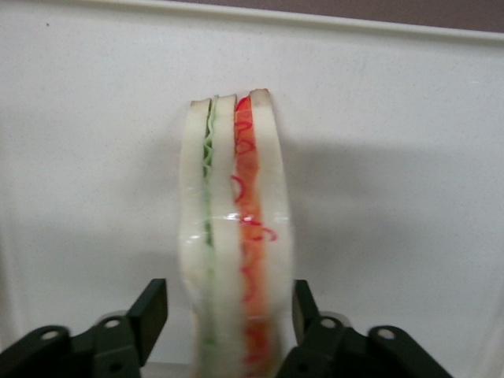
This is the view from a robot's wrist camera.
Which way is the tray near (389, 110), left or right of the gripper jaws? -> Right
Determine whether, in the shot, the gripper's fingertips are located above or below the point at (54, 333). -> Above
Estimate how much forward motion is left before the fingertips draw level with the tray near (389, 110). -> 3.5 cm
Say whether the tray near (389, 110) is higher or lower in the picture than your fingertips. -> Higher
